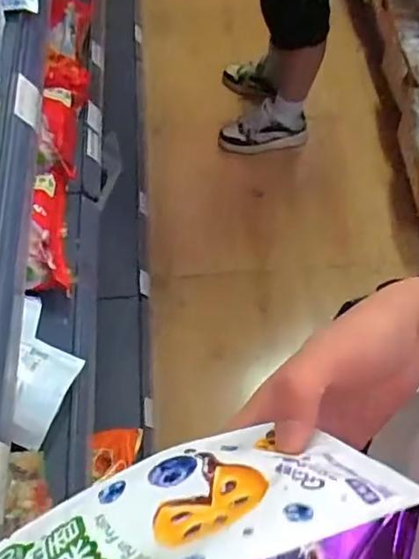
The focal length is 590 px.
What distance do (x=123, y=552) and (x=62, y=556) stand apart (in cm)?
2.5

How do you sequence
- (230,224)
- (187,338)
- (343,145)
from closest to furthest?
(187,338) → (230,224) → (343,145)

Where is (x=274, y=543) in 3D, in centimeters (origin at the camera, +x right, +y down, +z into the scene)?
(2.0, 8.2, 17.5)

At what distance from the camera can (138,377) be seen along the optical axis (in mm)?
1467

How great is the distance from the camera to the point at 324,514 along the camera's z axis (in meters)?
0.187

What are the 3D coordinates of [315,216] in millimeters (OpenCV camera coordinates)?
(357, -207, 1985)

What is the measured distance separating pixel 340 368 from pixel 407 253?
5.070ft

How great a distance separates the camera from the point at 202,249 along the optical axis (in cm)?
179.2

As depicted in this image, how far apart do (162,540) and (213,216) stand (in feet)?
5.494

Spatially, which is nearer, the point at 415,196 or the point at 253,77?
the point at 415,196

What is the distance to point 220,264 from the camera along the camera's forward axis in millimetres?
1835

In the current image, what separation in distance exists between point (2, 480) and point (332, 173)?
1.743 metres

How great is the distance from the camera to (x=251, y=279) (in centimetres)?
186.7

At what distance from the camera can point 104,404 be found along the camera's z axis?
138.2 centimetres

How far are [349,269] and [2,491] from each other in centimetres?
162.7

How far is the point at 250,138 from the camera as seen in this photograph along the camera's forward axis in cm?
205.7

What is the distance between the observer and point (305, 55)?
80.50 inches

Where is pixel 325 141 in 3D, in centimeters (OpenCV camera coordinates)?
(40.6, -47.1, 207.2)

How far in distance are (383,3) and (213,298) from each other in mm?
1493

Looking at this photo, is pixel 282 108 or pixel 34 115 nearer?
pixel 34 115

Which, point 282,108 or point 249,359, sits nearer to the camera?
point 249,359

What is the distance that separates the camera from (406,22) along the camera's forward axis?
6.238 feet

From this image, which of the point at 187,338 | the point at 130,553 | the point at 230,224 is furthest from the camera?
the point at 230,224
